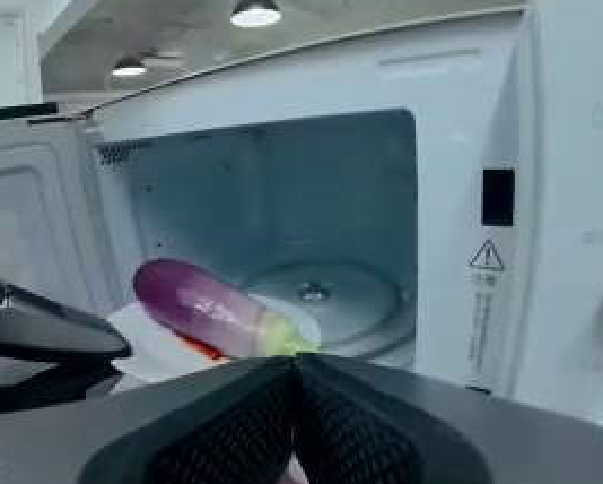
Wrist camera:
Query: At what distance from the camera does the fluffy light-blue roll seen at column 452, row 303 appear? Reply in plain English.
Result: The camera can't see the fluffy light-blue roll from here.
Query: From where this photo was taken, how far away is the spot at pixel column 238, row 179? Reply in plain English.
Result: 0.461 m.
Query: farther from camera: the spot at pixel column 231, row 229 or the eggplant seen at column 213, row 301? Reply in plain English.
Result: The spot at pixel column 231, row 229, it's more distant.
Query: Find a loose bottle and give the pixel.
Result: This photo doesn't show any loose bottle.
